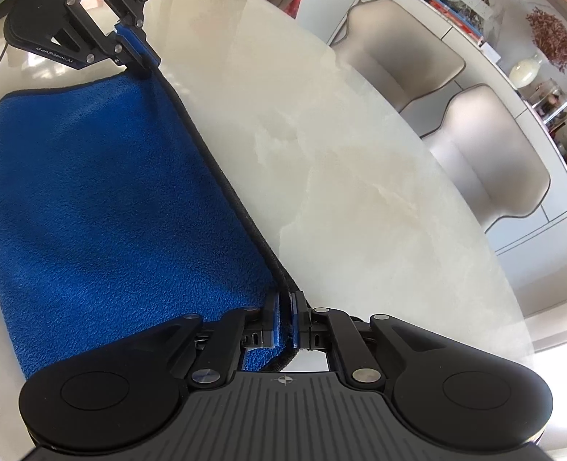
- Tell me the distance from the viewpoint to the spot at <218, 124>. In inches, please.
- approximately 8.9 in
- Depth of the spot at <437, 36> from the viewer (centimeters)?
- approximately 67.6 cm
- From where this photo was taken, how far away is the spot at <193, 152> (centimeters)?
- approximately 20.0 cm
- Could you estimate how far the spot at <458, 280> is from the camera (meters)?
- approximately 0.273 m
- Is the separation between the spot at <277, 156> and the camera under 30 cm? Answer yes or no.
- yes
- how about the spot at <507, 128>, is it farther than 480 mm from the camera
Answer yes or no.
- yes
